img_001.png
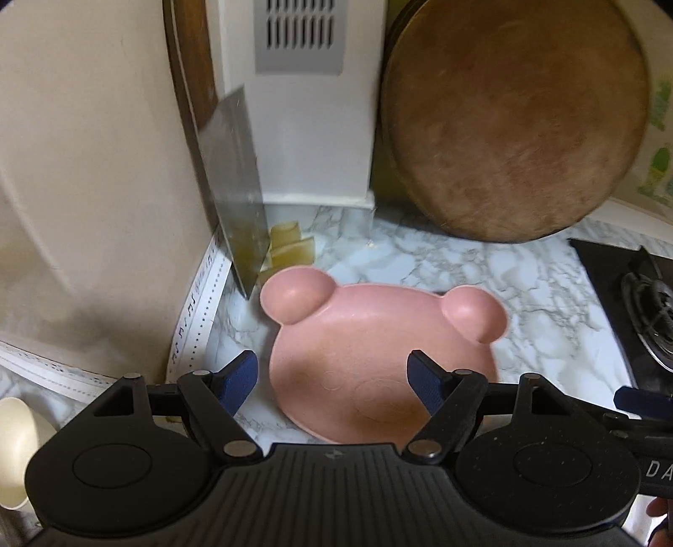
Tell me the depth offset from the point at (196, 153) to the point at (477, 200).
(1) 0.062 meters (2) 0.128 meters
2
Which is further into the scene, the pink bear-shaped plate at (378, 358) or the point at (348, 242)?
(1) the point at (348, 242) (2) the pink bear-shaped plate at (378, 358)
1
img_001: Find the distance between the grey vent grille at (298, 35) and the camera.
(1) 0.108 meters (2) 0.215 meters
2
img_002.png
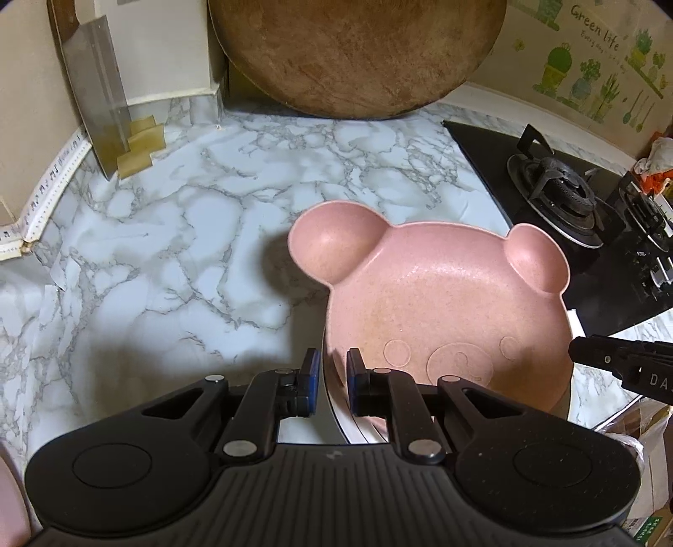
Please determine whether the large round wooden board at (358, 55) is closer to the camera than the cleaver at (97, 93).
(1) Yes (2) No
2
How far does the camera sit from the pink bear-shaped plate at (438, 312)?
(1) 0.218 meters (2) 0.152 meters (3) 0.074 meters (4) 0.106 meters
1
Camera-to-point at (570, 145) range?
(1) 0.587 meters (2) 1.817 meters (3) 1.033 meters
1
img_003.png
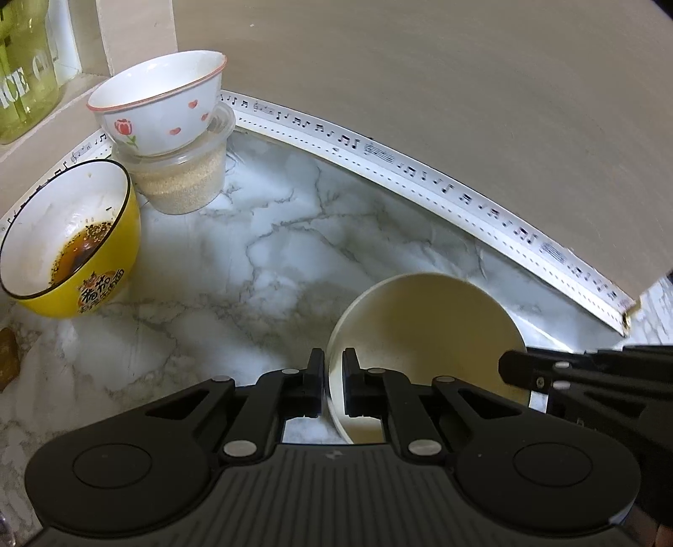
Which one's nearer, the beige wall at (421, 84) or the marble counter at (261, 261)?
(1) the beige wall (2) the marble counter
1
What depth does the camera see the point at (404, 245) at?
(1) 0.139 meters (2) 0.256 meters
2
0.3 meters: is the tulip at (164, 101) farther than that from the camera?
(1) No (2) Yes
1
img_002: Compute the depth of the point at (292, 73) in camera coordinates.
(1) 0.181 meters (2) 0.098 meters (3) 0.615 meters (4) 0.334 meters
4
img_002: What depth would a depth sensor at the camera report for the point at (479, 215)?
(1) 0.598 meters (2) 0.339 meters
2
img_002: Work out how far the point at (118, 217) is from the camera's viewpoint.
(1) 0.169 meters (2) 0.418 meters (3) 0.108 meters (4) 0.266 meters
4
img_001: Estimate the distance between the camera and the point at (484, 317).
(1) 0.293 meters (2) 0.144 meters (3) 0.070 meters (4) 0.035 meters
1
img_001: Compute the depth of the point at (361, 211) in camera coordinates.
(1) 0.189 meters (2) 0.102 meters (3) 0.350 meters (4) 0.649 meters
3
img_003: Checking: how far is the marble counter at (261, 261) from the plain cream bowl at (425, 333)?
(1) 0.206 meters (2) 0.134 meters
2
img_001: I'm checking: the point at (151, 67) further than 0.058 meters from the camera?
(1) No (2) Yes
2
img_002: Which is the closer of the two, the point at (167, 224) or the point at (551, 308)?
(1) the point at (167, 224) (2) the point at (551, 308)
2
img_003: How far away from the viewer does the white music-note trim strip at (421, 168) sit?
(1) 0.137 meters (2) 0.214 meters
2
